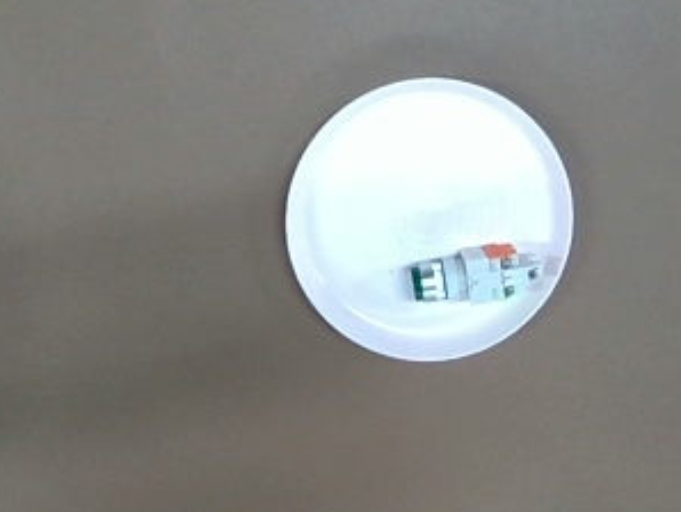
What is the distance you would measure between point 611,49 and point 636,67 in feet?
0.066

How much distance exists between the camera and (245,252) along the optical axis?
594mm

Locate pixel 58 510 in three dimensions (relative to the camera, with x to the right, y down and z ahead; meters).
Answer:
(-0.205, 0.185, 0.633)

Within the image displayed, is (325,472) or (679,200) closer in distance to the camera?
(679,200)

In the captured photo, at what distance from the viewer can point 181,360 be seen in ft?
1.999

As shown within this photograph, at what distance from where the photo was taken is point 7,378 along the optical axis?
0.614 meters

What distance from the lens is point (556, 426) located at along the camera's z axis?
0.615m

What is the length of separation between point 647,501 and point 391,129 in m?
0.319

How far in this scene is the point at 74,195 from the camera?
58.8cm

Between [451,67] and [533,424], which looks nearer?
[451,67]

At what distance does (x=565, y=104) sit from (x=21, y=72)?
35.2 cm

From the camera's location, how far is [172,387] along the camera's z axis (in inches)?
24.13

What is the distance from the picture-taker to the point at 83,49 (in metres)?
0.569

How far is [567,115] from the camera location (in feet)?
1.879

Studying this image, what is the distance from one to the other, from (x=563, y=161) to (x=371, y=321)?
163 millimetres

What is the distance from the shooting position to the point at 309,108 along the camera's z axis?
57.5 centimetres

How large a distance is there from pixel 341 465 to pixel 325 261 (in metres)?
0.148

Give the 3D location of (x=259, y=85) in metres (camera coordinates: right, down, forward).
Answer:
(-0.053, -0.110, 0.573)

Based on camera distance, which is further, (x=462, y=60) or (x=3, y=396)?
(x=3, y=396)

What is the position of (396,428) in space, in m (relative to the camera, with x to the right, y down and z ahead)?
(0.039, 0.121, 0.617)

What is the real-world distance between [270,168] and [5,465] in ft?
0.947
